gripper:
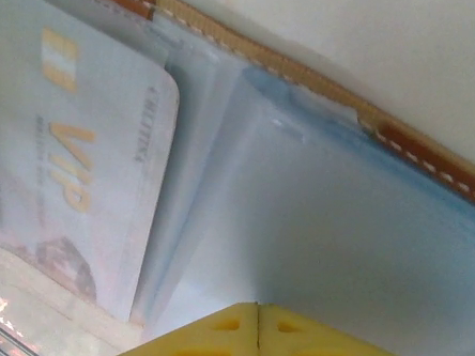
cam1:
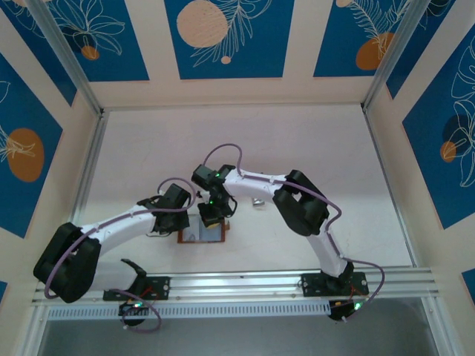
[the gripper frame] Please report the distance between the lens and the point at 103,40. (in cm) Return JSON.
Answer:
{"estimate_cm": 8.2}
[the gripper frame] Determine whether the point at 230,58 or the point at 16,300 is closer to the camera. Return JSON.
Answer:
{"estimate": "point at 230,58"}
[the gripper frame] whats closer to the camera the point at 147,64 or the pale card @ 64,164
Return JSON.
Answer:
{"estimate": "point at 147,64"}
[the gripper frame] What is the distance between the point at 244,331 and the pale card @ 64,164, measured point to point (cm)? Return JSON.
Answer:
{"estimate_cm": 6.3}
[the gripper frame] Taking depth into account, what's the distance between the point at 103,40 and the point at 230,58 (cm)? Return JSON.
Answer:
{"estimate_cm": 2.7}
